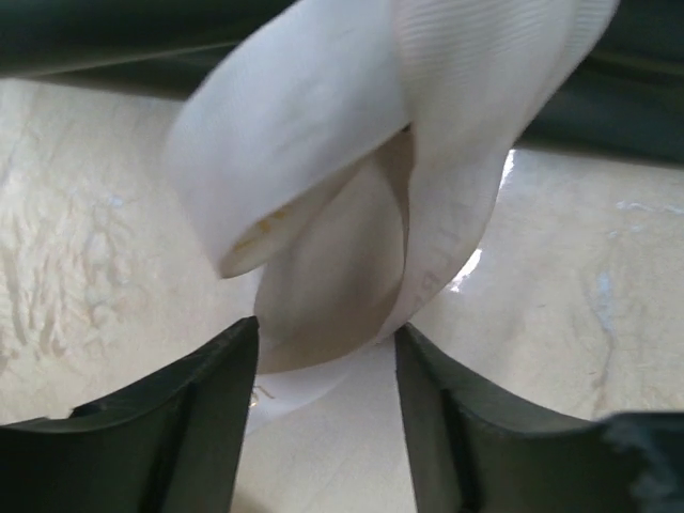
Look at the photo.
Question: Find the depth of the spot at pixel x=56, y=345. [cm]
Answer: Roughly 16.4 centimeters from the viewpoint.

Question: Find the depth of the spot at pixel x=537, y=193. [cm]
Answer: Roughly 13.5 centimeters from the viewpoint.

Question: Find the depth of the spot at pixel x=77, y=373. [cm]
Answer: Roughly 16.7 centimeters from the viewpoint.

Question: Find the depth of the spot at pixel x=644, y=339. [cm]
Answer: Roughly 14.7 centimeters from the viewpoint.

